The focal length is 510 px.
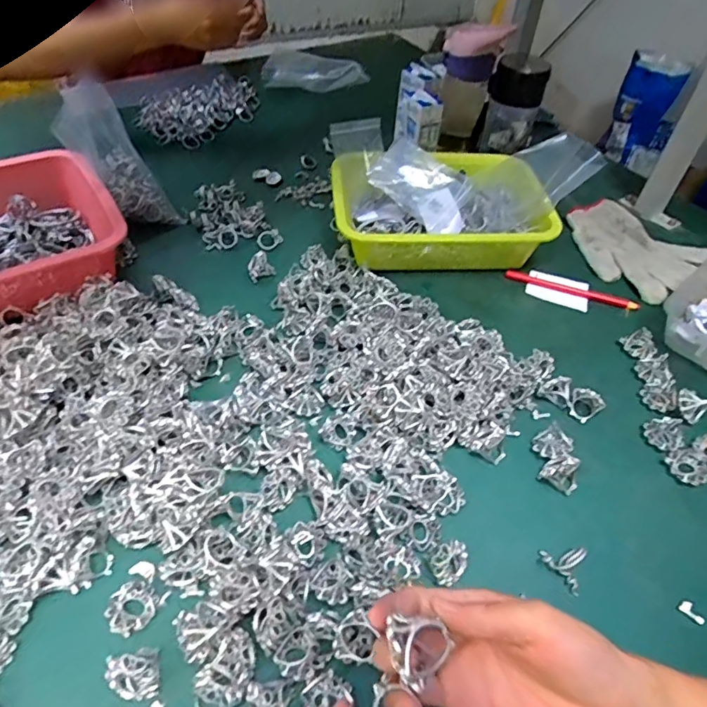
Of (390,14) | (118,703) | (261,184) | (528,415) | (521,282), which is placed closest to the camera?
(118,703)

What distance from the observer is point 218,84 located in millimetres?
982

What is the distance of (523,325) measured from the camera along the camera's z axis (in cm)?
62.8

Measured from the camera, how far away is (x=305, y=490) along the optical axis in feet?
1.439

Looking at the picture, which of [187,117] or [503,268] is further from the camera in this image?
[187,117]

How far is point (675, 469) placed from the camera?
47.5 cm

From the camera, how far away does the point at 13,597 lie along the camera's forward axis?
1.223 feet

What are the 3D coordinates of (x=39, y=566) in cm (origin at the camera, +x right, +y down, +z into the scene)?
(-23.1, 15.7, 37.9)

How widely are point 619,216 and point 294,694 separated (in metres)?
0.713

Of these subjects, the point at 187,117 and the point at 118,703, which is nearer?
the point at 118,703

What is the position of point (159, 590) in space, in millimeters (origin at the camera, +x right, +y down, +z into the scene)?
(-146, 178, 386)

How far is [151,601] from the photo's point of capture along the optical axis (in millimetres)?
379

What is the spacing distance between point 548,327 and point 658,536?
10.44 inches

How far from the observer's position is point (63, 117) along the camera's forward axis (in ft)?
2.022

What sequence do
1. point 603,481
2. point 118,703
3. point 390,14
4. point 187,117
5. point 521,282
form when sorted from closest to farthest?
point 118,703 → point 603,481 → point 521,282 → point 187,117 → point 390,14

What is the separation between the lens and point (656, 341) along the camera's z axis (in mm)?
593

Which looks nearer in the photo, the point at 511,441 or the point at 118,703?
the point at 118,703

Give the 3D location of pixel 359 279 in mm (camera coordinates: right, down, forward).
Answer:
(7, -90, 622)

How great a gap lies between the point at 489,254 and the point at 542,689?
500 millimetres

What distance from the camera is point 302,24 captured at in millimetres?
2212

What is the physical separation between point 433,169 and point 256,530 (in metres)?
0.528

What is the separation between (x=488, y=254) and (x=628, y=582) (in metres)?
0.393

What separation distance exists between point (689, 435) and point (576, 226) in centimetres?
36.5
